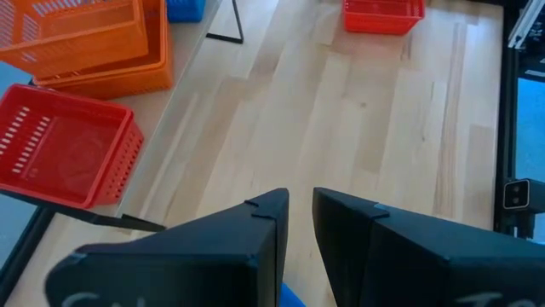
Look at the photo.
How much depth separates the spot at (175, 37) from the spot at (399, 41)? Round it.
7 inches.
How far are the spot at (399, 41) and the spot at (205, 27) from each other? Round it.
16 inches.
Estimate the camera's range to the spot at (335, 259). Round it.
3 inches.
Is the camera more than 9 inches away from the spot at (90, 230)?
Yes.
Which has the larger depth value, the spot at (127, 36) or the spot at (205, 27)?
The spot at (205, 27).
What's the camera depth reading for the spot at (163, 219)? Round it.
18 inches.
